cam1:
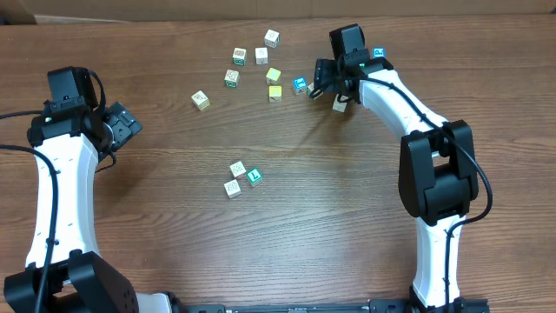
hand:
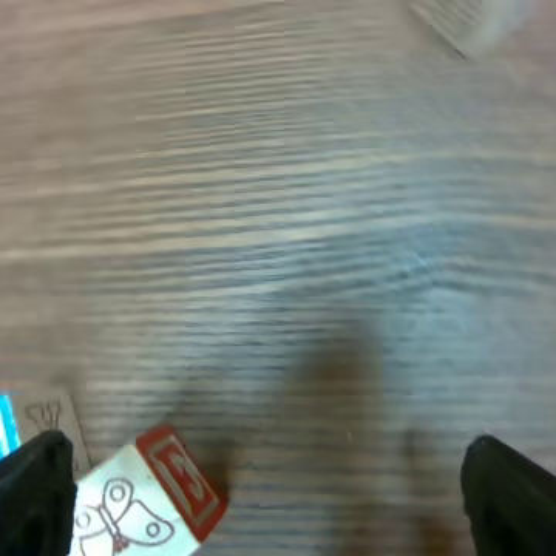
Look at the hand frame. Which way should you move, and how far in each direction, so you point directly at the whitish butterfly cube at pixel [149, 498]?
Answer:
Left: 3.1 cm, down: 2.6 cm
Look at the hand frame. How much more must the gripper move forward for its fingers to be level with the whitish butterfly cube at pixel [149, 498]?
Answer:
1.3 cm
